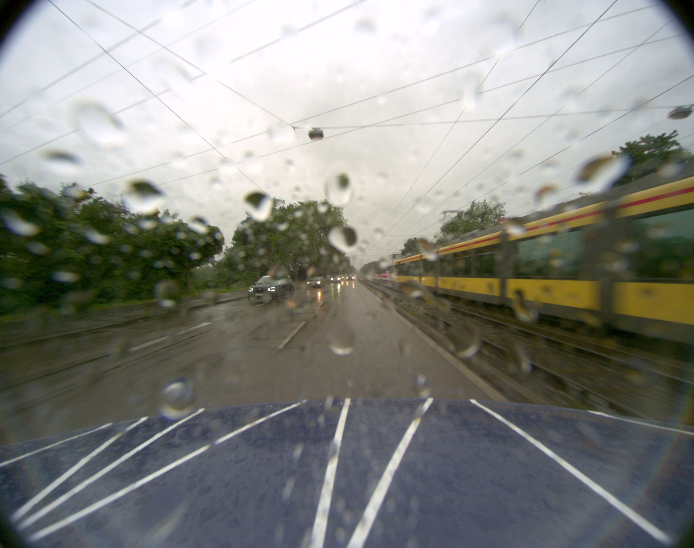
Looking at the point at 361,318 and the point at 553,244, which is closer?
the point at 553,244

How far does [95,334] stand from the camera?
766cm

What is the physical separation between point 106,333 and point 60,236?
479 centimetres

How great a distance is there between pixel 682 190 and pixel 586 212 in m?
1.67

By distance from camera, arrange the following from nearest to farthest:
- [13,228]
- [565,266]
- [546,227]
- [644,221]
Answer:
[644,221] < [565,266] < [546,227] < [13,228]

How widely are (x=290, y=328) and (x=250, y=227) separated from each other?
4782 cm

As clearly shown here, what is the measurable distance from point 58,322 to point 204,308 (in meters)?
5.08

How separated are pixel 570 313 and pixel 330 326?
6317 mm

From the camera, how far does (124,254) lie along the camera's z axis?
1459 cm

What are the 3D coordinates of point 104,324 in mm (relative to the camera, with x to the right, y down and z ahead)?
(-8649, 1680, 8644)

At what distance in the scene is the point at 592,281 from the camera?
546 centimetres

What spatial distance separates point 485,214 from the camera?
144ft

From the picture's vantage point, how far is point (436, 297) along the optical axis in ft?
55.2

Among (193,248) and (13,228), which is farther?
(193,248)

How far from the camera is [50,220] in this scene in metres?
8.46

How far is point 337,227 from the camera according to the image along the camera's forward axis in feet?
163

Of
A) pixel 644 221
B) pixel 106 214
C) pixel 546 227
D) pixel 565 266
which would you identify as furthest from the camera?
pixel 106 214

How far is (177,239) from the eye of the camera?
48.2 ft

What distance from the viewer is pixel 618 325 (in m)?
4.86

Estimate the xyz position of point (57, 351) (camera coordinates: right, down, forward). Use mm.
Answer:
(-7068, 1829, 5925)

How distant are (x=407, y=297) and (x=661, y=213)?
45.4ft

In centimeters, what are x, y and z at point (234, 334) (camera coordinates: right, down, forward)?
(-338, 170, 724)

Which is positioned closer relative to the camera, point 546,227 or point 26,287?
point 546,227
